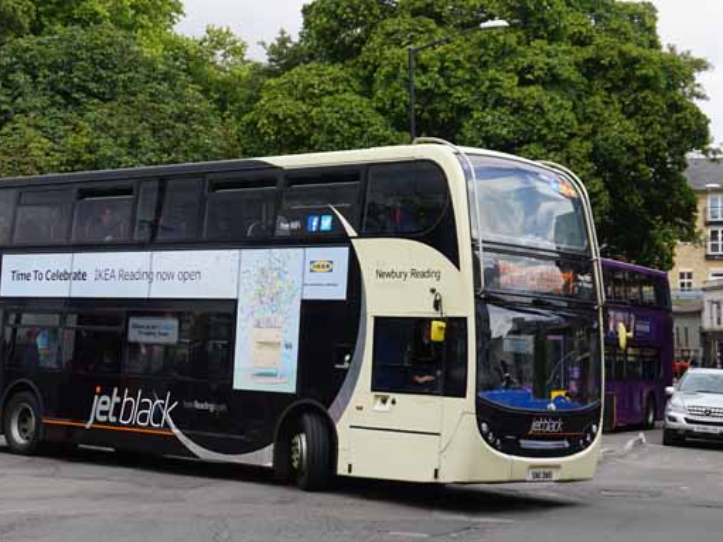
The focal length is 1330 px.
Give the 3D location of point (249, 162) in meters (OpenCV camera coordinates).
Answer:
(-1.50, -1.47, 17.99)

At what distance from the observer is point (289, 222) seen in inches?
678

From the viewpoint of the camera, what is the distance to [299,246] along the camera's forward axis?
16992 mm

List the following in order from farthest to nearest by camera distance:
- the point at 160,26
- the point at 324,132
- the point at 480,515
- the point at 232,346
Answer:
the point at 160,26 → the point at 324,132 → the point at 232,346 → the point at 480,515

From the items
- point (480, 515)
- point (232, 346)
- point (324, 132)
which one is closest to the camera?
point (480, 515)

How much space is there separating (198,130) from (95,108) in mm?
3512

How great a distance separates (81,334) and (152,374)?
1744 mm

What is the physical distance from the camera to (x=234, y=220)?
17932 millimetres

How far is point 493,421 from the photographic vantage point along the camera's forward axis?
1489cm

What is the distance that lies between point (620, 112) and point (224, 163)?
26.0 meters

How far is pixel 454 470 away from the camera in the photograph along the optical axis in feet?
48.6

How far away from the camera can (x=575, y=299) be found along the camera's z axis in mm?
15981

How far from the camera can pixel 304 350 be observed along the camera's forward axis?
55.0ft

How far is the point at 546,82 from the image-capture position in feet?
135

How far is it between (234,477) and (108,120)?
26279mm

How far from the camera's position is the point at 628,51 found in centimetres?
4278

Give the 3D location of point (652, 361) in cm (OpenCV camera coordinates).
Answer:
(771, 240, 3500)

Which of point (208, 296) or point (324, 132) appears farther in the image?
point (324, 132)

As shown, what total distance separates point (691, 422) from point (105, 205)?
14432 mm

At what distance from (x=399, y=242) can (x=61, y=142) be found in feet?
94.6

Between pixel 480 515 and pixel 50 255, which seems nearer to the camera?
pixel 480 515

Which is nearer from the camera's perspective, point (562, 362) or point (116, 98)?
point (562, 362)

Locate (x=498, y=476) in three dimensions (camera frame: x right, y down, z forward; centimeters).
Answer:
(154, 230, 1488)
